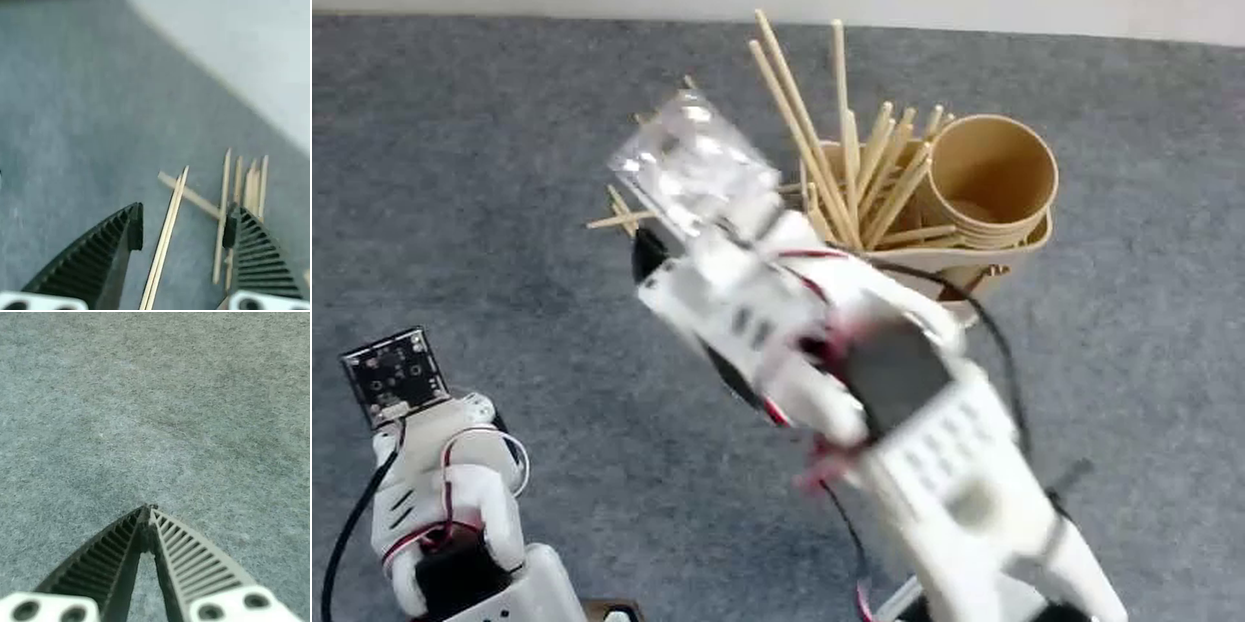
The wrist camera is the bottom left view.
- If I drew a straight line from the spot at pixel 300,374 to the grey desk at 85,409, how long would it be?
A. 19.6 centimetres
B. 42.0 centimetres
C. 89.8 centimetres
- A. 19.6 centimetres
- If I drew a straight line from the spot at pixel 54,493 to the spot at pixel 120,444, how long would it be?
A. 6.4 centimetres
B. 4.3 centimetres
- A. 6.4 centimetres
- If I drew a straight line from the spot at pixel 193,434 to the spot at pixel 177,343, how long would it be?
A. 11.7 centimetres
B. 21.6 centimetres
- A. 11.7 centimetres
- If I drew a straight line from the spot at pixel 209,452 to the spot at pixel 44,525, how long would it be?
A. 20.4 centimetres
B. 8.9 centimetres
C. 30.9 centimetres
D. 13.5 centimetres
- D. 13.5 centimetres
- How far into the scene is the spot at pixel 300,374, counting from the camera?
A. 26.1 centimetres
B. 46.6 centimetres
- A. 26.1 centimetres
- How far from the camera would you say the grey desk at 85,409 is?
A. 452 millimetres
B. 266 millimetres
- B. 266 millimetres
